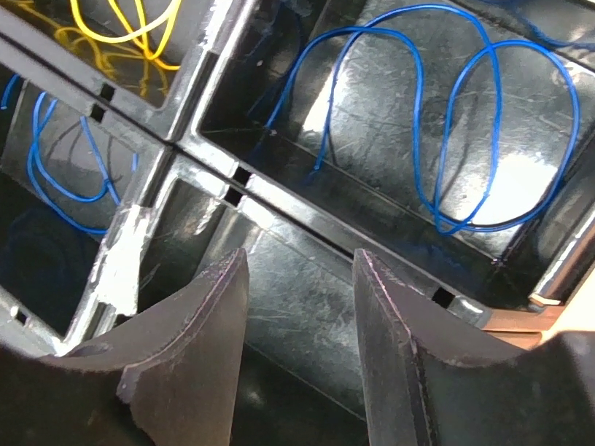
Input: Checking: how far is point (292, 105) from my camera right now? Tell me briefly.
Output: 250 mm from the camera.
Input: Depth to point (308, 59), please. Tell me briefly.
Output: Maybe 243 mm.
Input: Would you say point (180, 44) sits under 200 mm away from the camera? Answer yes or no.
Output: no
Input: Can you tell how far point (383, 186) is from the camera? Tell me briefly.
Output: 246 mm, roughly.
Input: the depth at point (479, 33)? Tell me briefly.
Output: About 218 mm from the camera.
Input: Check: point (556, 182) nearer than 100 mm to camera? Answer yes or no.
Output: no
